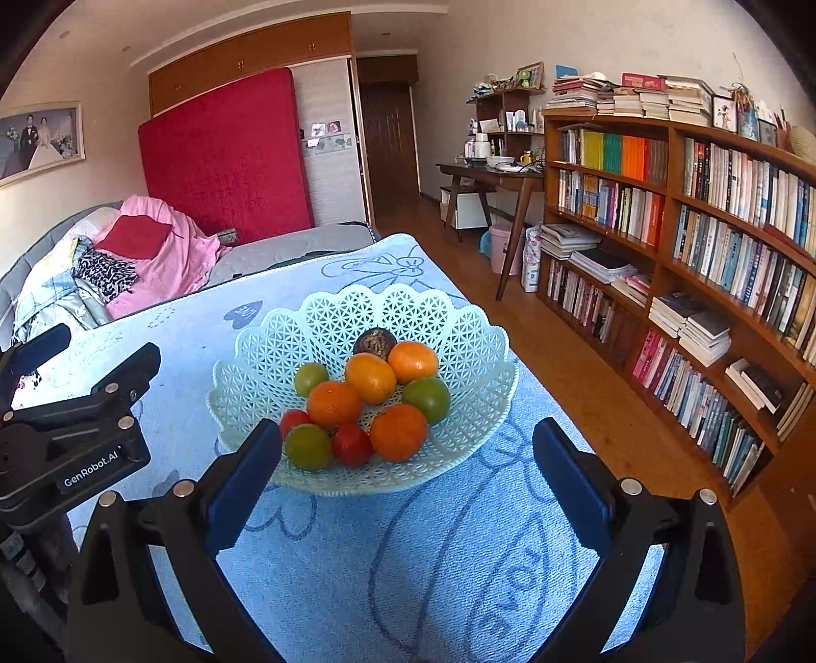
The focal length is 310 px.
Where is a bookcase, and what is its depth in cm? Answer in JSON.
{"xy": [650, 249], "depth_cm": 91.0}
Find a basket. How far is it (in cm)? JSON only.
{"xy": [253, 383], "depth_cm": 22.7}
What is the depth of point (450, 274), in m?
2.166
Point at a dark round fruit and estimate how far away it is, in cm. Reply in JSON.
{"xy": [378, 341], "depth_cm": 26.7}
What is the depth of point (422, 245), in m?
2.791
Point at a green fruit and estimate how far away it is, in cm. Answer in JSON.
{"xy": [429, 394], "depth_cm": 21.0}
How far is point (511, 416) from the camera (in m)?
0.220
